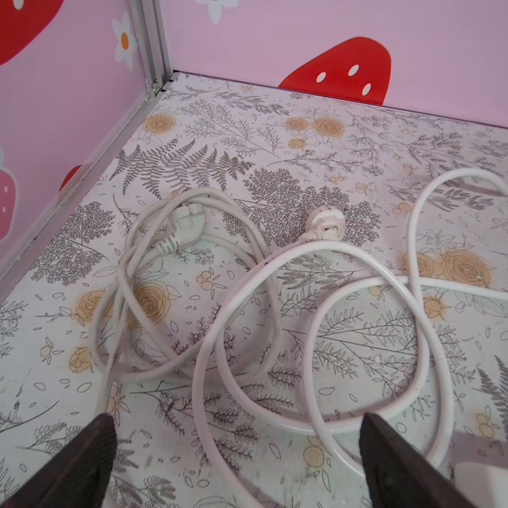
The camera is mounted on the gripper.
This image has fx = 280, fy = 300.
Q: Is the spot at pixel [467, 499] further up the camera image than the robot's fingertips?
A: no
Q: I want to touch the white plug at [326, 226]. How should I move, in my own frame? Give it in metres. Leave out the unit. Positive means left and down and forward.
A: [-0.07, -0.01, 0.16]
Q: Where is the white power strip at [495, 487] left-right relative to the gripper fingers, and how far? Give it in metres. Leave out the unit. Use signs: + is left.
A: -0.14
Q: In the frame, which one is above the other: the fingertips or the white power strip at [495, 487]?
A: the fingertips
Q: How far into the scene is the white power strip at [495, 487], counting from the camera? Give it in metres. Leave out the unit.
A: 0.15
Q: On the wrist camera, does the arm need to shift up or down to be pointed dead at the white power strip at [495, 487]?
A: down
